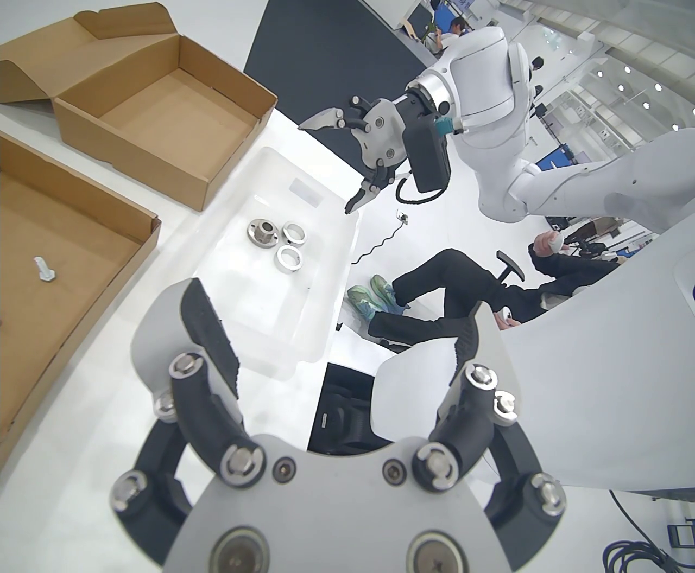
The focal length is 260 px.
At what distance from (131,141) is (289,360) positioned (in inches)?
14.33

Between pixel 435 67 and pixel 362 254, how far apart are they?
1413 mm

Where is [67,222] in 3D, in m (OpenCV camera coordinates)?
(-0.336, -0.084, 0.298)

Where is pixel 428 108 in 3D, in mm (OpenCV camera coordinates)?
(106, -216, 299)

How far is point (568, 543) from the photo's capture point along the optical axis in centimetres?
162.7

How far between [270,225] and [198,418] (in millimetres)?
418

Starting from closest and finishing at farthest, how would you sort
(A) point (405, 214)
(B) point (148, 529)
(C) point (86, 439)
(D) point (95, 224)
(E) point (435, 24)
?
(B) point (148, 529) → (C) point (86, 439) → (D) point (95, 224) → (A) point (405, 214) → (E) point (435, 24)

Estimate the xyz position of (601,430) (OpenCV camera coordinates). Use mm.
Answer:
(276, 147, 248)

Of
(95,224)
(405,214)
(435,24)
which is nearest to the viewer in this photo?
(95,224)

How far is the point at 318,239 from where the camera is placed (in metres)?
0.524

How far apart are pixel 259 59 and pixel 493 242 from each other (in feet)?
10.534

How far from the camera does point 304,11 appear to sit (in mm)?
811

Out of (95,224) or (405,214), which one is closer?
(95,224)

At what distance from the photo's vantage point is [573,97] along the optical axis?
5.065 metres

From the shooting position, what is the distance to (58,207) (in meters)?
0.298

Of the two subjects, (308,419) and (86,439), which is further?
(308,419)

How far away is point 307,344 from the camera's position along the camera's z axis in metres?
0.396

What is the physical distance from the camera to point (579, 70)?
4.836 m

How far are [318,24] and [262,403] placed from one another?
1171 millimetres

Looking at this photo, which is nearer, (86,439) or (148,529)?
(148,529)

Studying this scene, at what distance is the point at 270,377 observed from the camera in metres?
0.367

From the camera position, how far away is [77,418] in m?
0.241

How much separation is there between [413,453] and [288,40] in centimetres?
127.0
